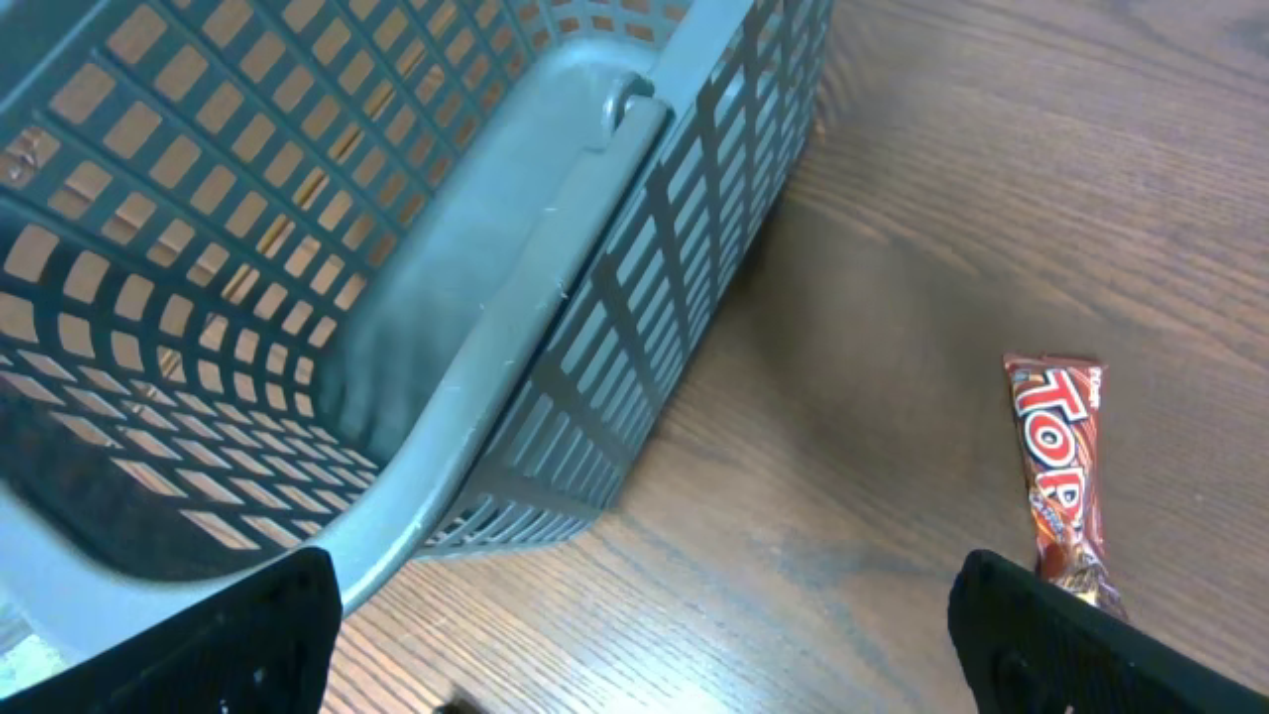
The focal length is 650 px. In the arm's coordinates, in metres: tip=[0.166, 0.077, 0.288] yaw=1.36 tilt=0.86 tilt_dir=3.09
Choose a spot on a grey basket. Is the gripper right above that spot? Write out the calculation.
Grey basket: at (381, 215)
Where the gripper would land: (731, 615)
Offset right in the picture ≈ -0.226 m
Offset up in the picture ≈ 0.252 m
Picture right, in the arm's axes = (cos(yaw), sin(yaw)) = (cos(1.36), sin(1.36)) = (0.209, 0.978)
Picture up, in the arm's axes = (-sin(yaw), cos(yaw)) = (-0.978, 0.209)
Move = offset right × picture right + offset up × picture up = -0.226 × (0.209, 0.978) + 0.252 × (-0.978, 0.209) = (-0.294, -0.168) m
New position = tip + move = (0.166, 0.077) + (-0.294, -0.168) = (-0.128, -0.091) m
Distance to move = √((-0.294)² + (-0.168)²) = 0.339 m
Lined up (within 0.02 m)? 0.339 ≥ 0.02, so no
